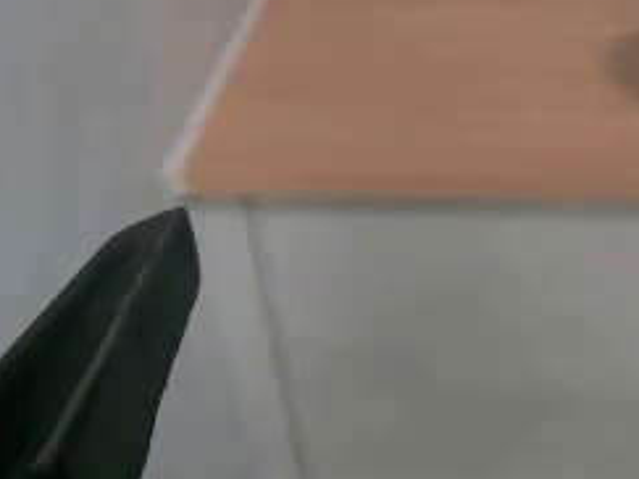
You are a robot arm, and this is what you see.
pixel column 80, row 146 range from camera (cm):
36
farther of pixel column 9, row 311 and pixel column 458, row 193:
pixel column 458, row 193
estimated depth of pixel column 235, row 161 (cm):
46
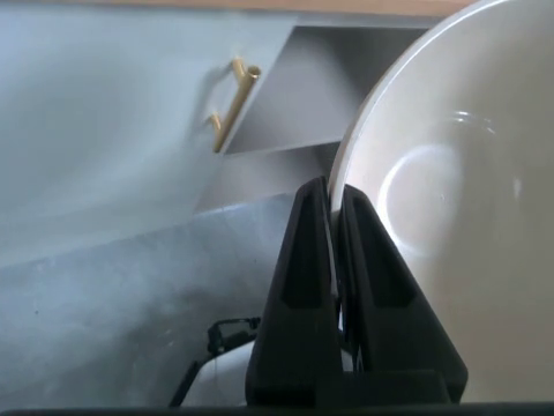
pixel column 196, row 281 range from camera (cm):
91
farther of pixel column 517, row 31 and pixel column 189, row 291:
pixel column 189, row 291
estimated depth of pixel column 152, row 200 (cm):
59
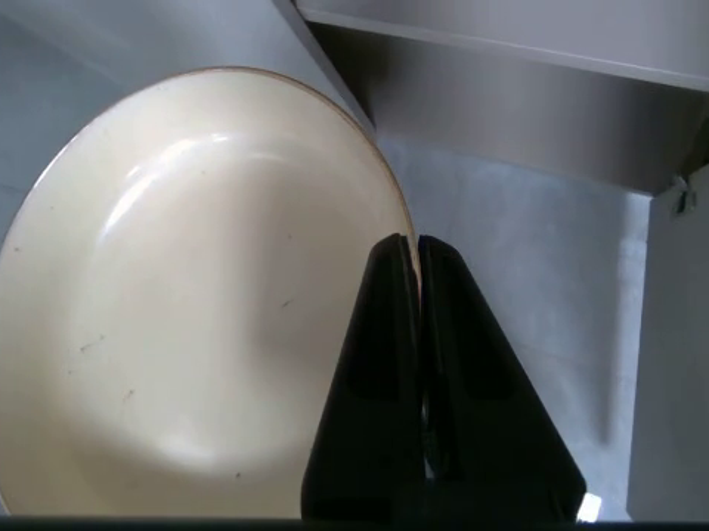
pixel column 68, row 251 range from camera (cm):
18
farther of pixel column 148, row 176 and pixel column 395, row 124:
pixel column 395, row 124
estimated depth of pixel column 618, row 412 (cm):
68
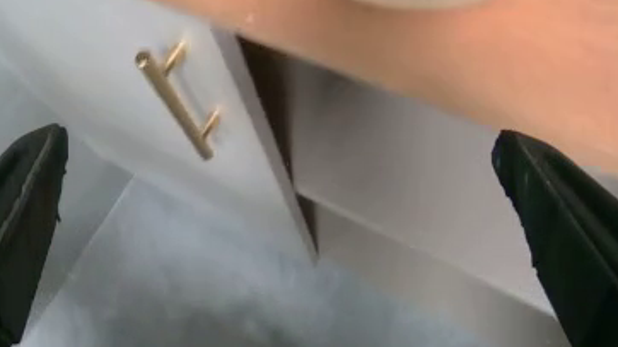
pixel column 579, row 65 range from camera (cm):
23
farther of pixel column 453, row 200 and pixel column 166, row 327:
pixel column 166, row 327
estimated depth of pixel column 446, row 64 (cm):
24
